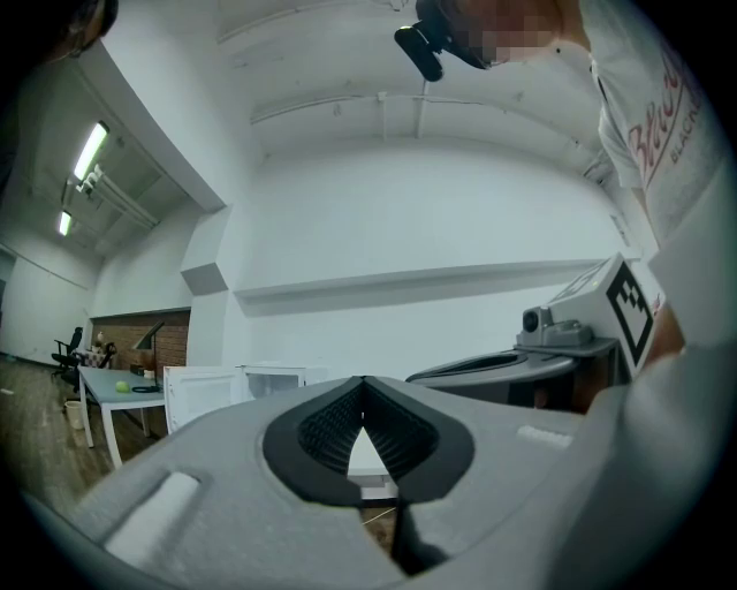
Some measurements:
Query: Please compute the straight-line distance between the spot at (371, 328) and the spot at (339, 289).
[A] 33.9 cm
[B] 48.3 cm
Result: A
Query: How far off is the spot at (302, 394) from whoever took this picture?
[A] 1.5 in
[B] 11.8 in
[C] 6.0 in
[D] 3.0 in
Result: D
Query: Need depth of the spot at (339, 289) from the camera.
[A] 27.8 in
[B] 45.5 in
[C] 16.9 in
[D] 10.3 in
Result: B
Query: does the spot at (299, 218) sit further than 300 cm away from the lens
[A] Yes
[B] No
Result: B
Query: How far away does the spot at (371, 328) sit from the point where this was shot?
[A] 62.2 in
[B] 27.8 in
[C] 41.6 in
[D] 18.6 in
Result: C
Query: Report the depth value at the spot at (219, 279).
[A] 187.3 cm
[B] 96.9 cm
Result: B
